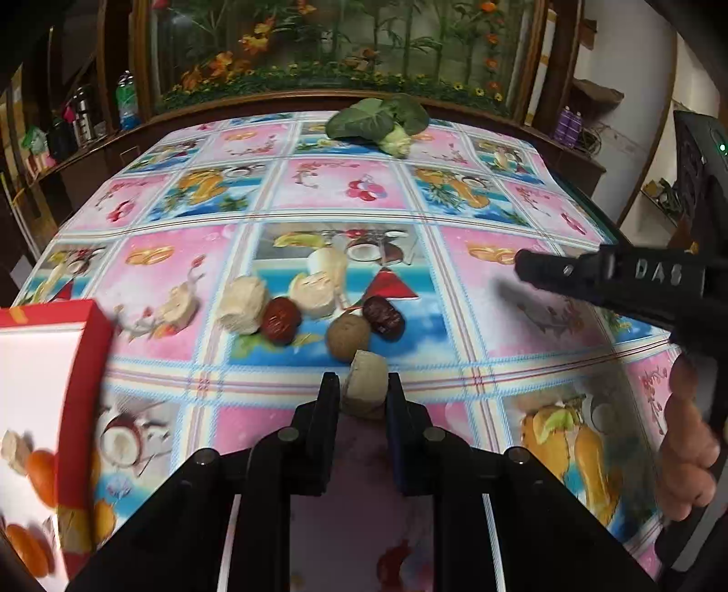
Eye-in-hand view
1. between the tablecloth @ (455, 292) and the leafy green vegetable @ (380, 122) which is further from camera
The leafy green vegetable is farther.
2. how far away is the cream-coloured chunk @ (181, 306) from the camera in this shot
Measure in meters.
Its depth is about 0.137 m.
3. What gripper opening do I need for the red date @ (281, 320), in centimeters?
Maybe 2.0 cm.
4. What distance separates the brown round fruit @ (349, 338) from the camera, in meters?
Around 0.130 m.
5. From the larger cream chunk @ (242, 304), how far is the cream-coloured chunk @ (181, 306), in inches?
approx 1.7 in
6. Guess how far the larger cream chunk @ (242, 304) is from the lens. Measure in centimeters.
The camera is 13.1 cm from the larger cream chunk @ (242, 304).
